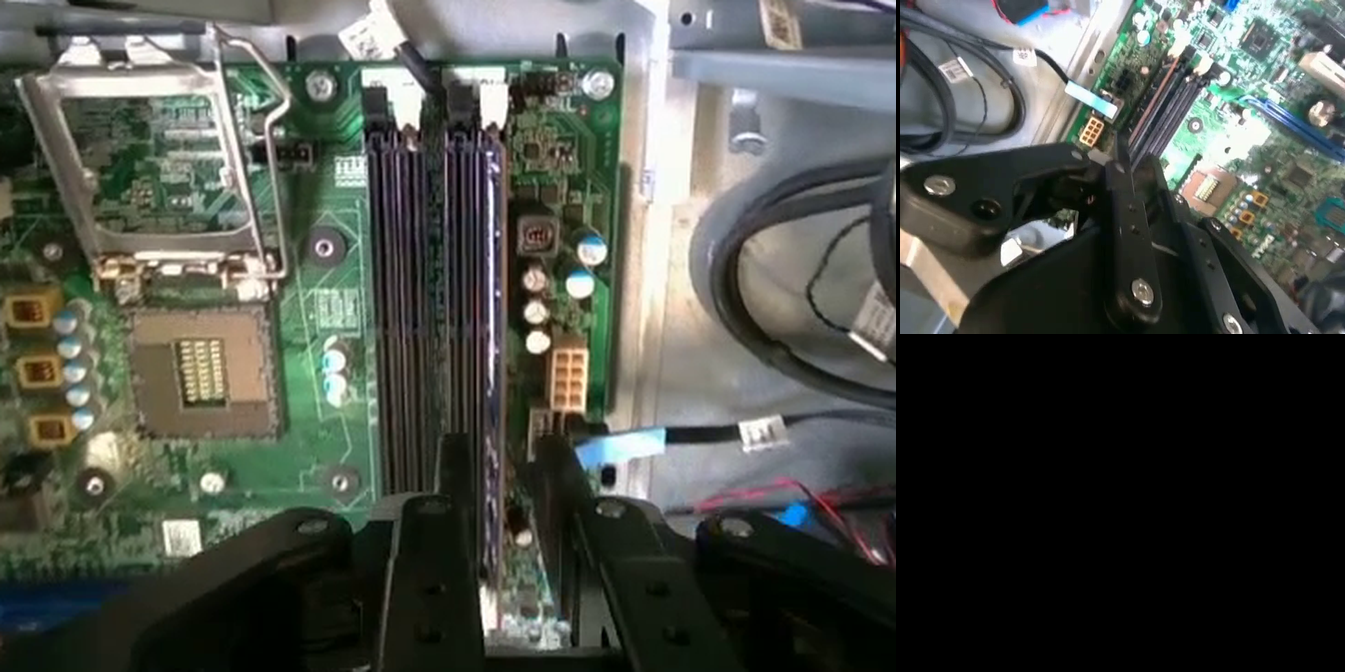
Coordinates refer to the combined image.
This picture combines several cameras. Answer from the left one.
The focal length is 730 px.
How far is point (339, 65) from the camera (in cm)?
18.6
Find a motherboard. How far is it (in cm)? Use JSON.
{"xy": [196, 238], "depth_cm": 19.1}
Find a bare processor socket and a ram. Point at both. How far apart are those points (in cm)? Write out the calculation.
Bare processor socket: pixel (196, 365), depth ~ 20.9 cm
Ram: pixel (494, 348), depth ~ 19.0 cm
Gap across the image ~ 8.5 cm
Depth gap = 20.9 - 19.0 = 1.9 cm
Total distance = sqrt(gap across the image**2 + depth gap**2) = sqrt(8.5**2 + 1.9**2) = 8.7 cm
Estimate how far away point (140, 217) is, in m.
0.196
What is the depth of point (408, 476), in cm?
20.9
